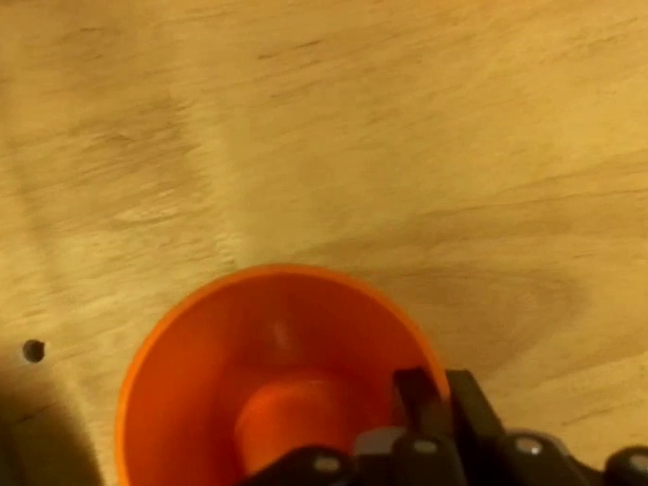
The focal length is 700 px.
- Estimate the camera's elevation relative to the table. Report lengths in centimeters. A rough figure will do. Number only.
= 28
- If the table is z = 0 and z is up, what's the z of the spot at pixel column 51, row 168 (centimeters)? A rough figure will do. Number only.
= 0
